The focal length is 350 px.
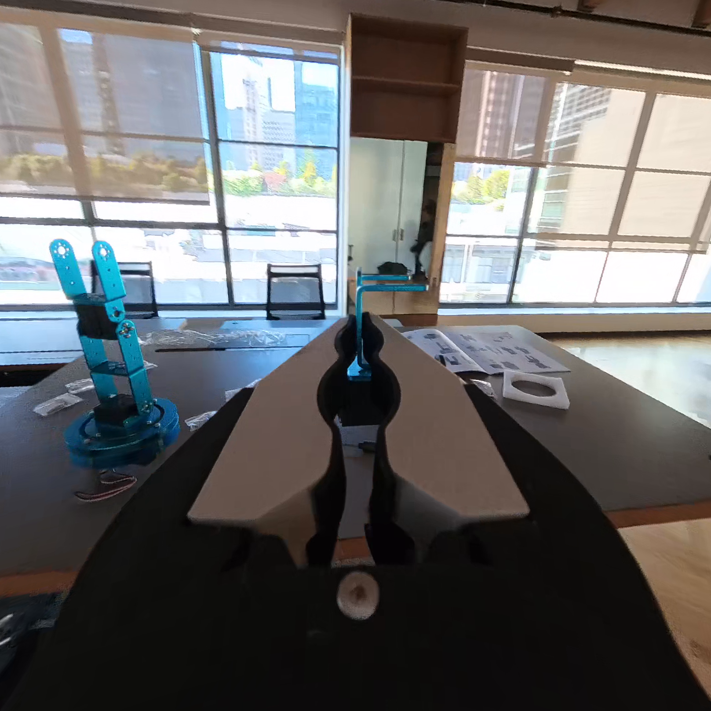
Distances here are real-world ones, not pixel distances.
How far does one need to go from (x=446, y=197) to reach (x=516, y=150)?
4.014 feet

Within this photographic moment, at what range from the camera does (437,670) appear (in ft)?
0.144

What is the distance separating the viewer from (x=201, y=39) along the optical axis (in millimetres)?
2942

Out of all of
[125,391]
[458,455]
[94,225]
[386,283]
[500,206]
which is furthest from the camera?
[500,206]

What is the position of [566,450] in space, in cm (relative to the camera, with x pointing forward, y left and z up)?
(54.1, -32.7, -14.5)

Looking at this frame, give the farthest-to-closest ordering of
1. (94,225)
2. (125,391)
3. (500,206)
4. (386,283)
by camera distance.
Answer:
(500,206)
(94,225)
(125,391)
(386,283)

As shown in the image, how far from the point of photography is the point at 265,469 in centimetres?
7.4

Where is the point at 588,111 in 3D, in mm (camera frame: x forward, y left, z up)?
(3628, -2470, 2588)

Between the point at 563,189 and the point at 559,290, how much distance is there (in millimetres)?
1209

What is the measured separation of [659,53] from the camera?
3.229 m

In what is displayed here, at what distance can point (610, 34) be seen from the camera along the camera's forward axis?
3122mm

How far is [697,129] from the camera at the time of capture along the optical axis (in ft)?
12.516

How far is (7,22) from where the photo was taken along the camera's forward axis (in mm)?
2844

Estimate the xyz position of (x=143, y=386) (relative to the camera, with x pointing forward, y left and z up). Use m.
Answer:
(0.454, 0.266, -0.038)

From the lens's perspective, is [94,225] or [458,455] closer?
[458,455]

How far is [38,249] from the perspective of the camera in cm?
355.0

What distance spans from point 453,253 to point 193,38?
10.178 feet

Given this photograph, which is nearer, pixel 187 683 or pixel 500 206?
pixel 187 683

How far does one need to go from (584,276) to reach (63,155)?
5.741 m

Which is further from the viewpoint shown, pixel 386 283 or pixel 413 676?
pixel 386 283

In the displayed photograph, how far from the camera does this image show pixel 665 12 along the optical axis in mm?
3142

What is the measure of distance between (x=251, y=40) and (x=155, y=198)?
163.5 cm

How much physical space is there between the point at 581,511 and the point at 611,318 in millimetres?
5405
